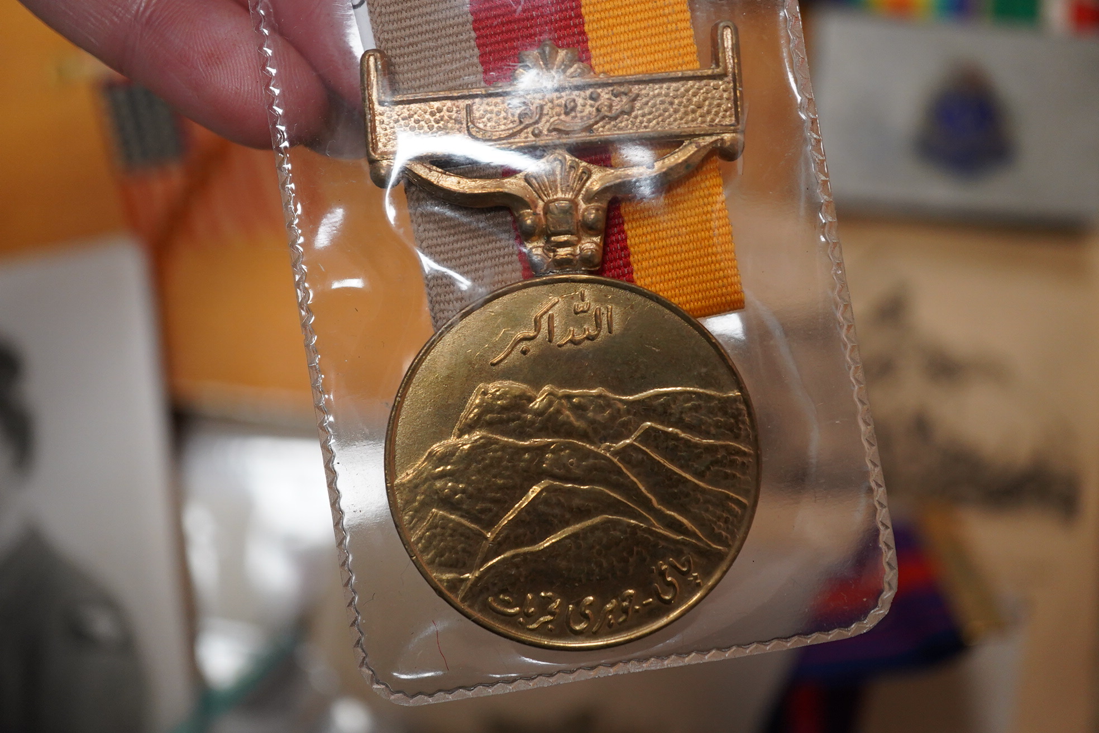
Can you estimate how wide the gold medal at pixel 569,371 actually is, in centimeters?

roughly 3.1 cm

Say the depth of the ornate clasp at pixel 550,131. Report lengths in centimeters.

9.9 cm, roughly.

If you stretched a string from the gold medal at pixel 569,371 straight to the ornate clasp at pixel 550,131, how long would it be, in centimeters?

2.3 cm or so.

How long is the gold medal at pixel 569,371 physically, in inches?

Roughly 2.2 in.

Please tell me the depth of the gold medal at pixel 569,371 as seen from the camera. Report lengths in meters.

That's 0.097 m.

